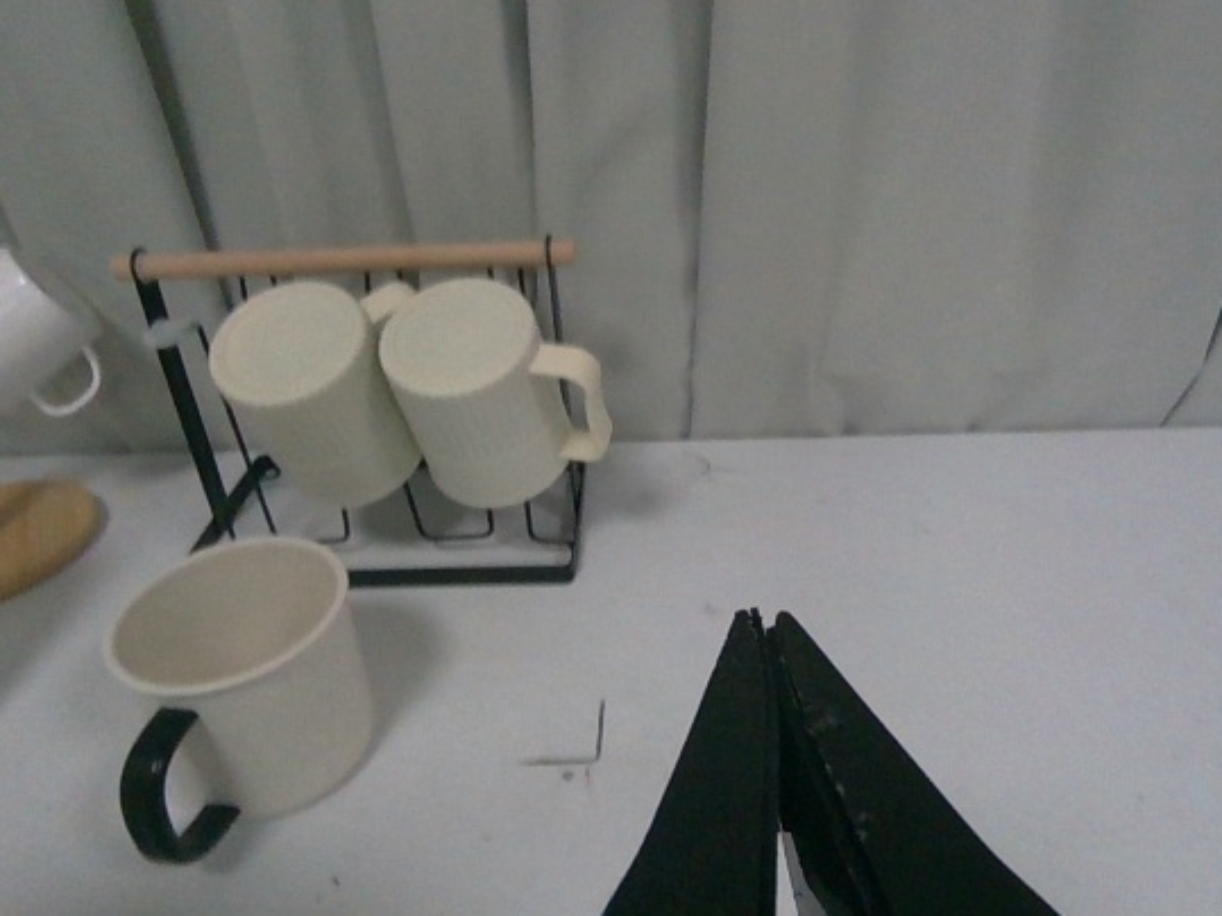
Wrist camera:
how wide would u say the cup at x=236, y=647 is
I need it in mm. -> ~82 mm.
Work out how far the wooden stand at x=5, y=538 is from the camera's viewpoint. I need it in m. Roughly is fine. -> ~0.53 m.
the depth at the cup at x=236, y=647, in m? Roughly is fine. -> ~0.41 m.
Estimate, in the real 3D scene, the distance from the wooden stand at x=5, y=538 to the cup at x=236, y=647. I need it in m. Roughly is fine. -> ~0.23 m.
